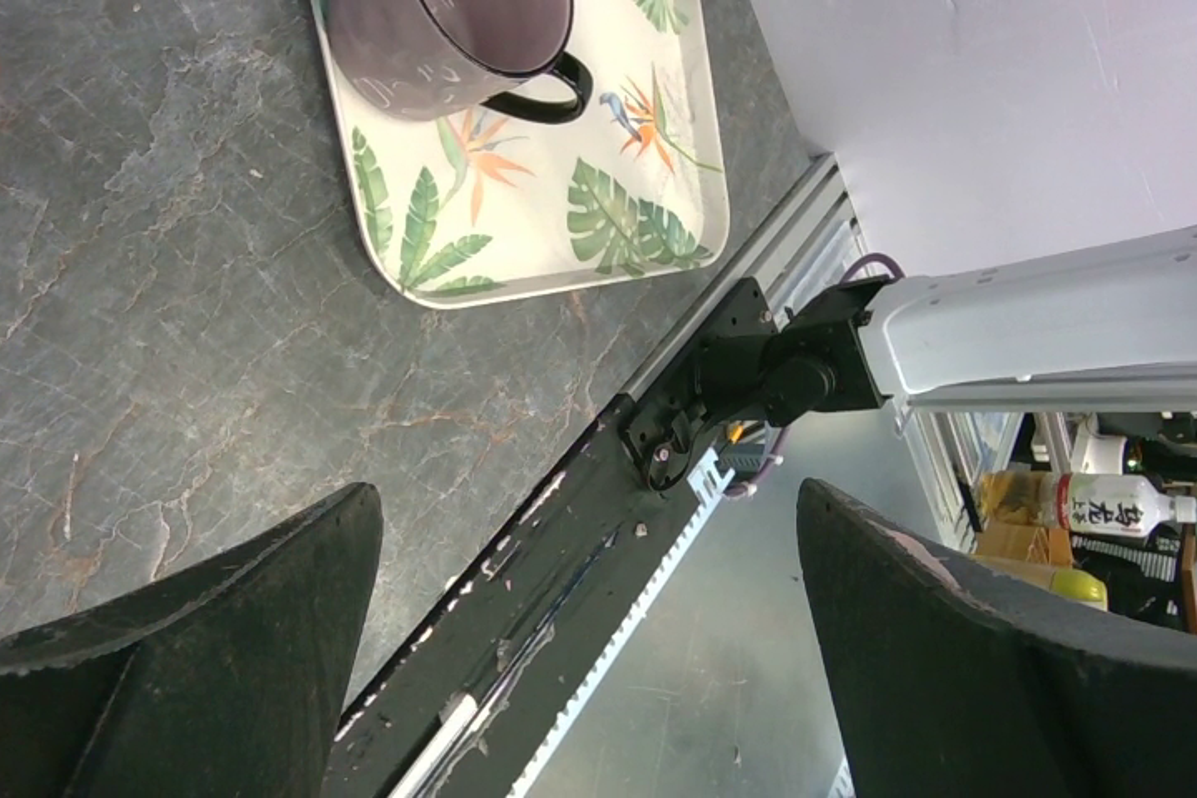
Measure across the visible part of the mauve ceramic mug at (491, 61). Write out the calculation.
Real size ~ 11.4 cm
Opposite edges: (336, 61), (577, 61)
Size in pixels = 577 - 336 = 241 px
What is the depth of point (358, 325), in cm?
35.8
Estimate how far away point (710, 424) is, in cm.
52.9
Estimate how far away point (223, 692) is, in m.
0.085
